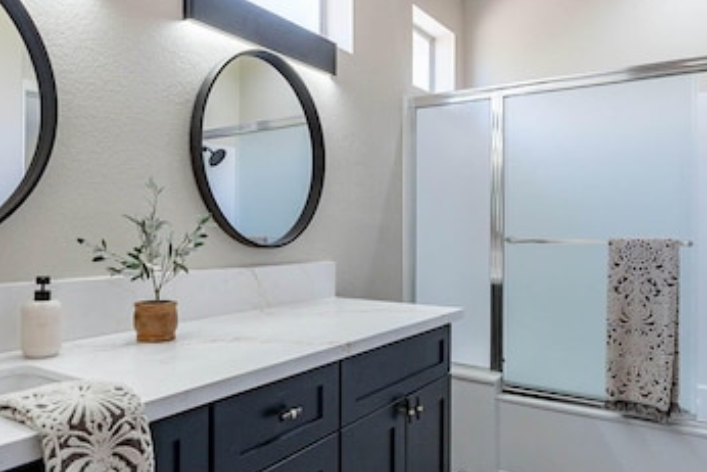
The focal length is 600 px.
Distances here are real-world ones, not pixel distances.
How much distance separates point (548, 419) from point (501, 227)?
0.91m

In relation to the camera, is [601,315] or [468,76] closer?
[601,315]

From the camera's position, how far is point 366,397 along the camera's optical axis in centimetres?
165

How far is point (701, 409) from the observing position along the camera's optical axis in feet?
9.68

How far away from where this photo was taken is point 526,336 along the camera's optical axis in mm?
2938

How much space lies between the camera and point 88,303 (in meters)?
1.51

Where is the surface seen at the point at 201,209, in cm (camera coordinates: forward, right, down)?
(191, -50, -9)

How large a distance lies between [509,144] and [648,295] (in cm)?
92

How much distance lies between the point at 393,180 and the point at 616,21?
64.0 inches

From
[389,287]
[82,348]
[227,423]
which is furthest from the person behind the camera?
[389,287]

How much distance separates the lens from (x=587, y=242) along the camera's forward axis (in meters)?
2.82

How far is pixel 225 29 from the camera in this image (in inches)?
76.8

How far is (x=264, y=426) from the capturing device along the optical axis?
1269 millimetres

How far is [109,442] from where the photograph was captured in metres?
0.86

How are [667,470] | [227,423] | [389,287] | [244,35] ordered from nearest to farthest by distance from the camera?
[227,423], [244,35], [667,470], [389,287]

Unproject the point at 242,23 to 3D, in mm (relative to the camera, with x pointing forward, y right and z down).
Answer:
(2022, -391, -735)

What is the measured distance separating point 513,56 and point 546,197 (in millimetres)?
1267

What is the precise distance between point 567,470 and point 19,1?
8.89 feet

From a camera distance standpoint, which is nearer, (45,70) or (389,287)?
(45,70)

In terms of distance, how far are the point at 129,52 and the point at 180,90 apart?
213 mm

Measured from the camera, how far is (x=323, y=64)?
2471 mm

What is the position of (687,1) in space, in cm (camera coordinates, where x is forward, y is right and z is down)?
(330, 175, -125)

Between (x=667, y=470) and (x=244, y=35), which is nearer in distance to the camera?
(x=244, y=35)
